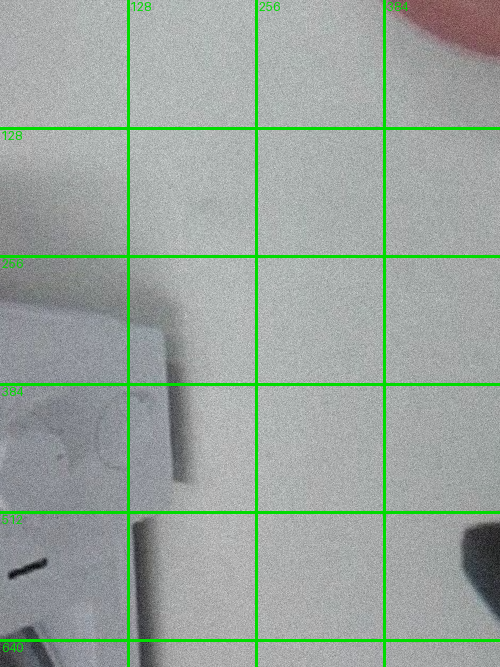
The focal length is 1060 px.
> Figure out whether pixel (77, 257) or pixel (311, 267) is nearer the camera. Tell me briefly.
Closer: pixel (311, 267)
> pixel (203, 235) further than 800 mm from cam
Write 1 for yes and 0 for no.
0
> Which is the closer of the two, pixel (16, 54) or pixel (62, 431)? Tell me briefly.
Pixel (62, 431) is nearer the lens.
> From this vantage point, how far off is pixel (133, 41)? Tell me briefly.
I'd estimate 528 mm.
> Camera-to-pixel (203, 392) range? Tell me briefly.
Roughly 537 mm.
